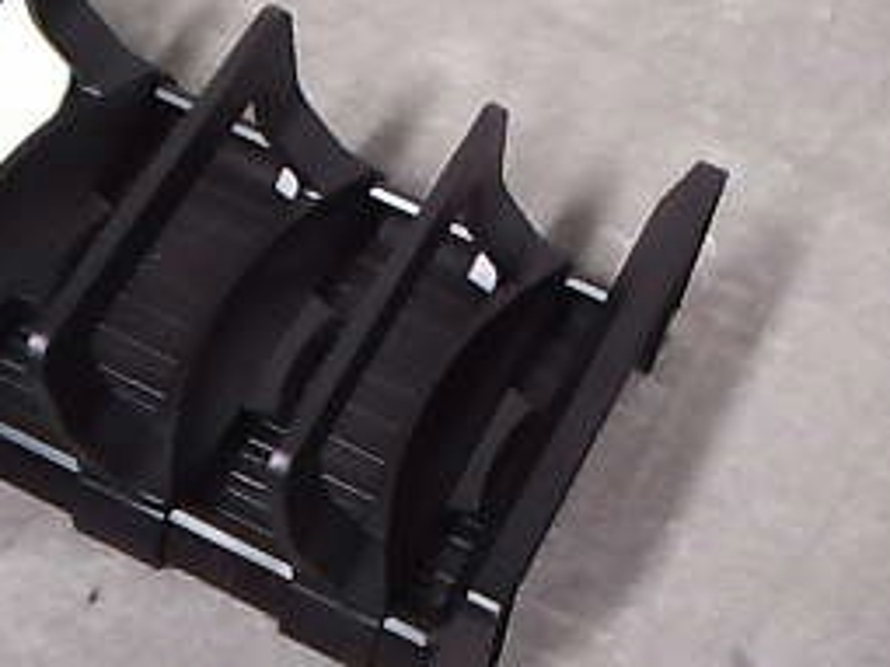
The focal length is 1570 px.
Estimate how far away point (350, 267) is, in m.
0.41
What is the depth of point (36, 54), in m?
0.41
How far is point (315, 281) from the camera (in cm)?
40.2
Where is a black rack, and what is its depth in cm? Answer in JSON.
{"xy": [319, 392], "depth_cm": 31.6}
